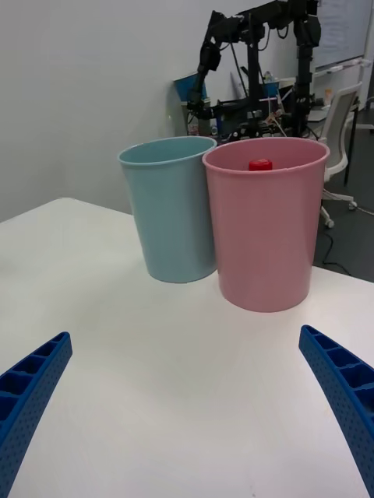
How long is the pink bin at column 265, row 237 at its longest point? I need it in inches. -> Roughly 10.5 inches
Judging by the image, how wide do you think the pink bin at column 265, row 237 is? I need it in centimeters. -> Roughly 14.0 centimeters
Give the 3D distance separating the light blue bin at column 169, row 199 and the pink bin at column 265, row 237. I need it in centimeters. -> Roughly 15.5 centimeters
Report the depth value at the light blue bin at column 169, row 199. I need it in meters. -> Roughly 0.460 meters
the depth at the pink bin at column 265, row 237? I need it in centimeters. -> Roughly 39.0 centimeters
